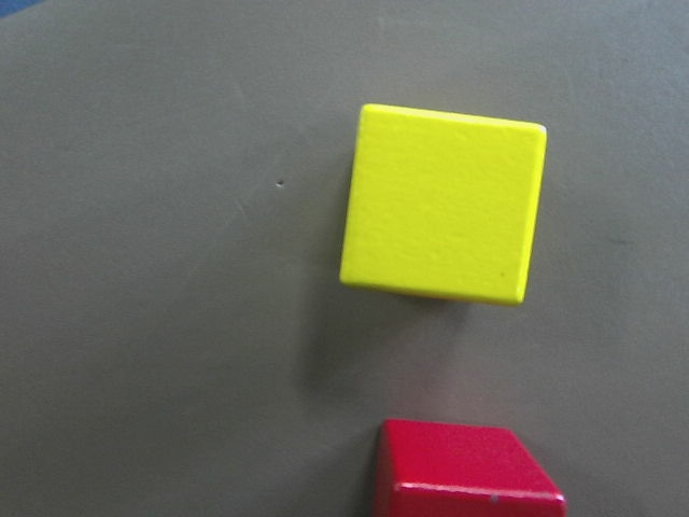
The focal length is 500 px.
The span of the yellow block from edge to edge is 1.9 inches.
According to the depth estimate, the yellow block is 5.1 inches from the camera.
